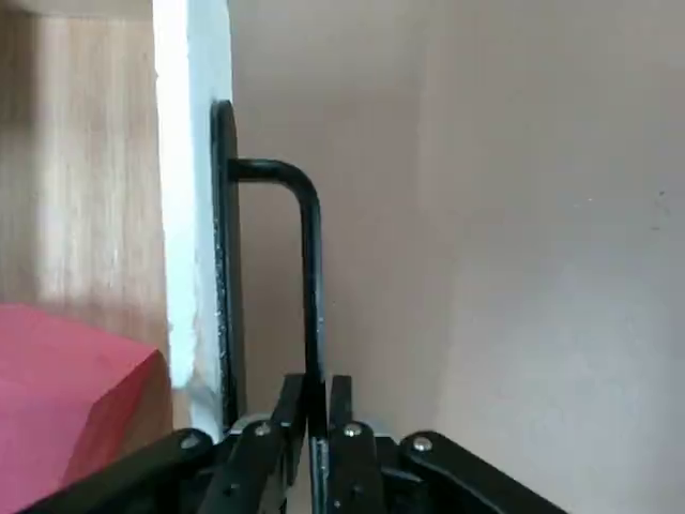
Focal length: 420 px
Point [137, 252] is 1.5 inches above the floor.
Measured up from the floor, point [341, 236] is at 0.0 inches.
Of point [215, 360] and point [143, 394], point [215, 360] is higher.
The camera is 11.2 inches above the floor.
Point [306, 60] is 0.0 inches above the floor.
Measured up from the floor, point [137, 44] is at 1.0 inches.
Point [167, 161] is 5.7 inches above the floor.
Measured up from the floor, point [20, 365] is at 3.6 inches.
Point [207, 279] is 5.4 inches above the floor.
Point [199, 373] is 5.6 inches above the floor.
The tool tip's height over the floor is 5.1 inches.
